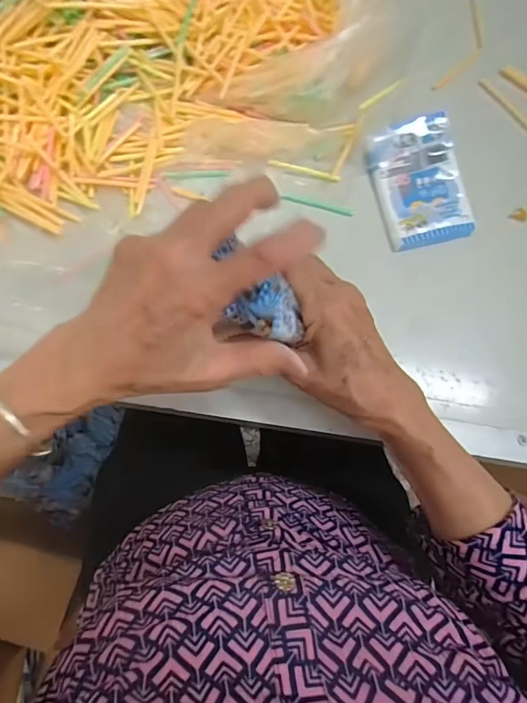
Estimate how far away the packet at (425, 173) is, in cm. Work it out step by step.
Edges: (402, 122), (433, 244)
Actual size ≈ 10.7 cm
Apparent size = sqrt((433 - 402)^2 + (244 - 122)^2) = 126 px
Focal length ≈ 430 px
Depth = focal length * actual size / apparent size = 430 * 10.7 / 126 = 36.5 cm
